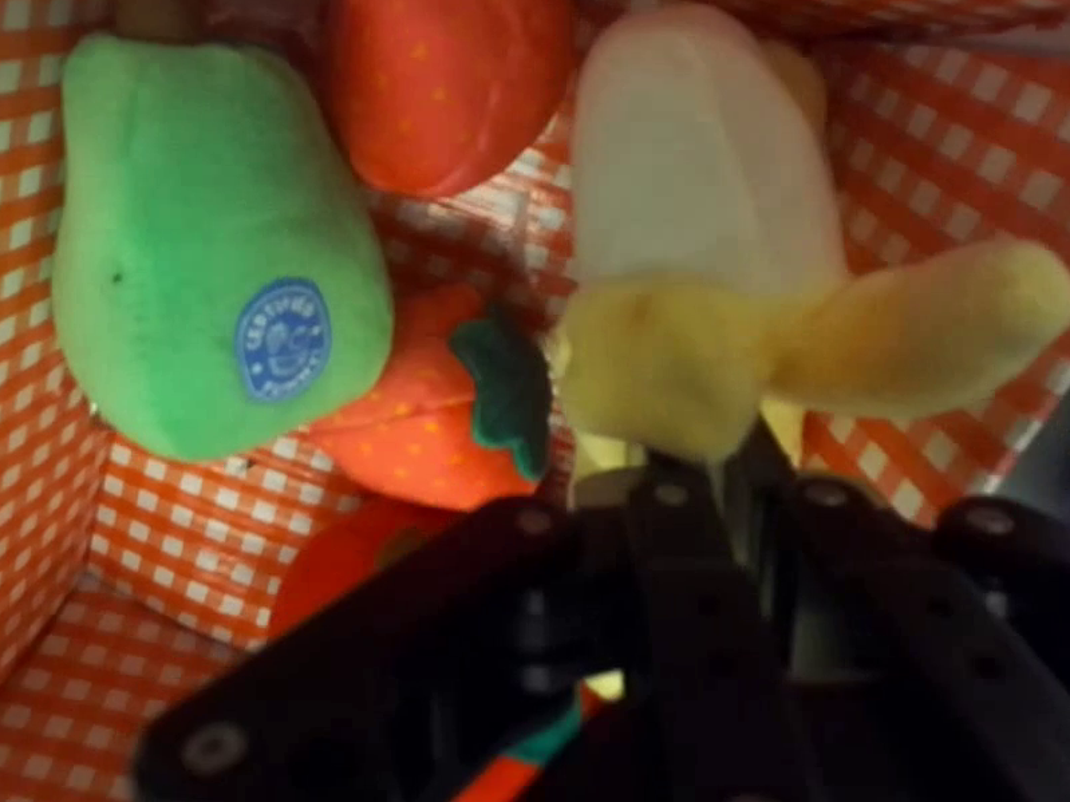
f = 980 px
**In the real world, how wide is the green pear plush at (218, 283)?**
5.0 cm

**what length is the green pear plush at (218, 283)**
7.7 cm

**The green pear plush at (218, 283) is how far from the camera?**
16.4 cm

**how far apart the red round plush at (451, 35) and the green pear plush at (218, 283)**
5.8 cm

